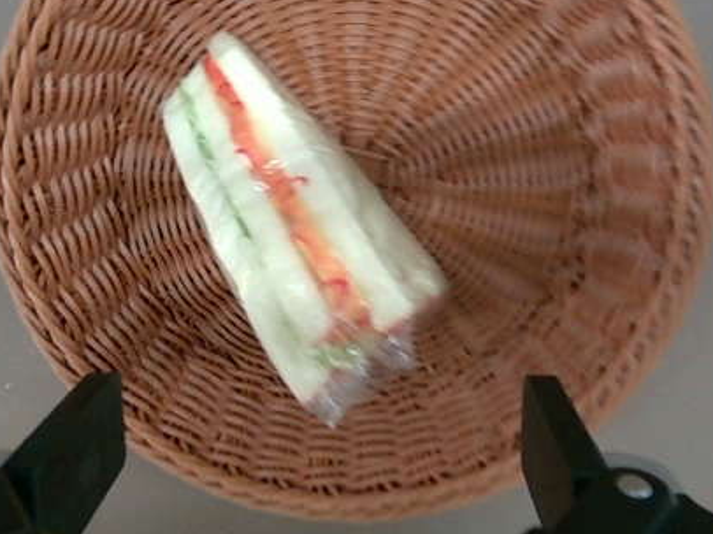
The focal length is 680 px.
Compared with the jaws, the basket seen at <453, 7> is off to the right.
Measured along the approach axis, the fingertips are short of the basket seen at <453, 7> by 15.3 centimetres.
